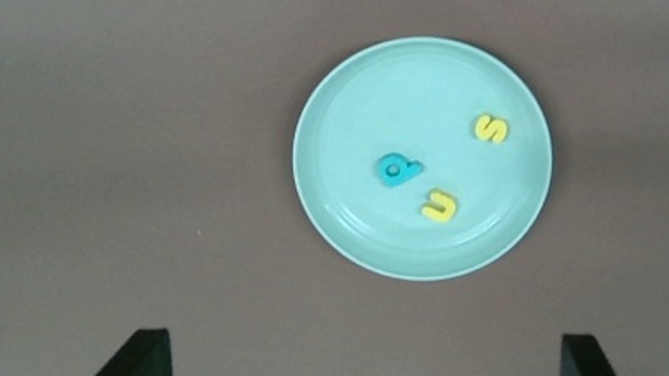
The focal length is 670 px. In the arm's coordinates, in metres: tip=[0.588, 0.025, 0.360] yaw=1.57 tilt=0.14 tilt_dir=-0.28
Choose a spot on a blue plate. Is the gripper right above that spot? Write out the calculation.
Blue plate: pixel (421, 199)
Going straight down, the gripper lands at: (415, 67)
Offset right in the picture ≈ 0.004 m
Offset up in the picture ≈ -0.110 m
Picture right, in the arm's axes = (cos(yaw), sin(yaw)) = (cos(1.57), sin(1.57)) = (0.001, 1.000)
Picture up, in the arm's axes = (-sin(yaw), cos(yaw)) = (-1.000, 0.001)
Move = offset right × picture right + offset up × picture up = 0.004 × (0.001, 1.000) + (-0.110) × (-1.000, 0.001) = (0.110, 0.004) m
Goal = tip + move = (0.588, 0.025) + (0.110, 0.004) = (0.698, 0.029) m
Distance to move = √(0.110² + 0.004²) = 0.110 m
Lined up (within 0.02 m)? 0.110 ≥ 0.02, so no
